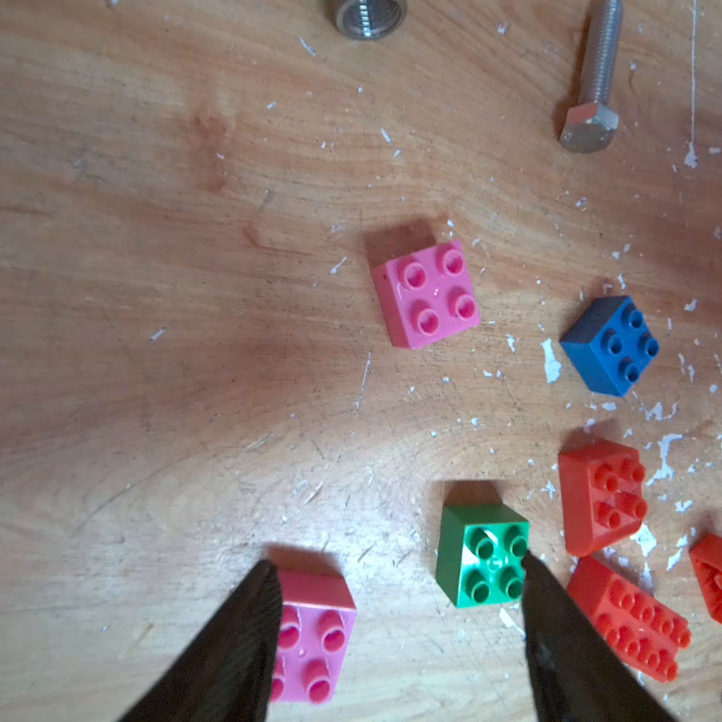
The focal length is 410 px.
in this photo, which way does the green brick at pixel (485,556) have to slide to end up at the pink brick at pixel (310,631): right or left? Left.
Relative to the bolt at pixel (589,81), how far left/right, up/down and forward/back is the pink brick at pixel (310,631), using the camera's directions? 11.7 cm left, then 20.3 cm down, then 4.3 cm back.
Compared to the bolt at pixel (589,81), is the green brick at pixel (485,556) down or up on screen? Down.
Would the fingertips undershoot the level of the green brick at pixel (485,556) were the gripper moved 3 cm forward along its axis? Yes.
